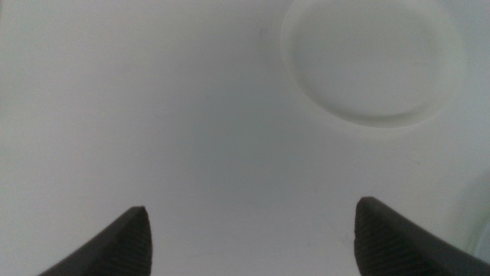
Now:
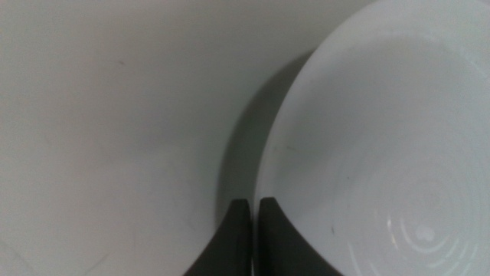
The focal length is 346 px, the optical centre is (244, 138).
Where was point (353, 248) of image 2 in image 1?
out of view
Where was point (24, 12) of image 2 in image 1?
[364, 132]
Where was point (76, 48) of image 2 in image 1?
[388, 155]
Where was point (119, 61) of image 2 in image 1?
[408, 166]
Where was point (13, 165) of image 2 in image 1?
[353, 208]
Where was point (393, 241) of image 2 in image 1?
out of view
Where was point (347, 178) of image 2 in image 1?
out of view
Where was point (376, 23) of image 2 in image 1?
out of view
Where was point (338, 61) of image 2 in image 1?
out of view
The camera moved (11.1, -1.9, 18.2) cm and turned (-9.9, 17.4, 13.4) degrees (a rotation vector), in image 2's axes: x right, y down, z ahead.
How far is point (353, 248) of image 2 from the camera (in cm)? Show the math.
In image 1: out of view, so can't triangulate
Depth by eye ≈ 18.8 cm
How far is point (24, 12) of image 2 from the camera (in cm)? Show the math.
In image 1: (364, 132)
Lens distortion: small
With the camera's turn undone = (364, 132) rotated by (9.9, -17.4, -13.4) degrees = (245, 58)
Parallax in x = 245 - 24 = 221 px
Pixels from centre = 245 - 244 = 1 px
Depth = (focal length · move right - pixels from centre · move ahead) / parallax = (346 · 11.1 - 1 · 18.2) / 221 = (3840.6 - 18.2) / 221 = 3822.4 / 221 = 17.3 cm
